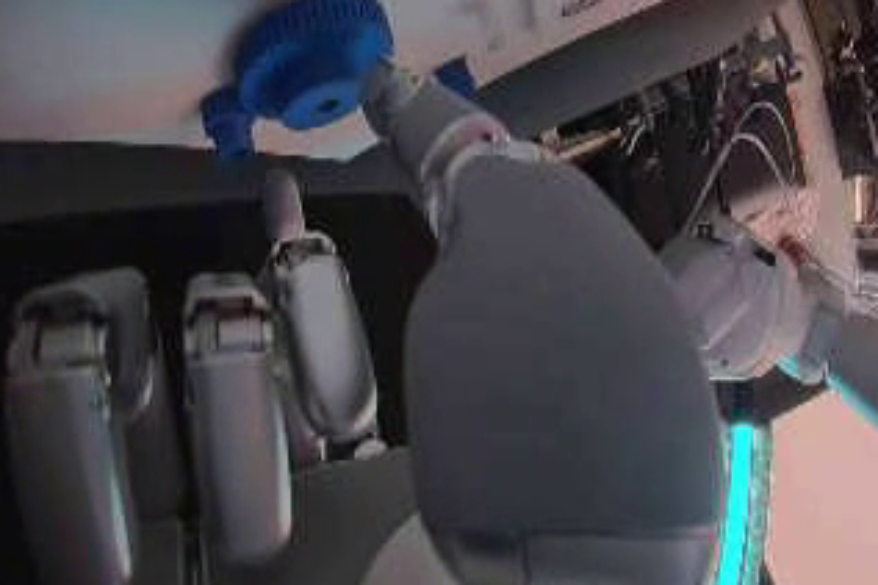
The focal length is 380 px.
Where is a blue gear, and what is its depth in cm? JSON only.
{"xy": [303, 65], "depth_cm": 11.9}
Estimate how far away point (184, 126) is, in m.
0.146
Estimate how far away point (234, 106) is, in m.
0.132
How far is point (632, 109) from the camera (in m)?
1.129
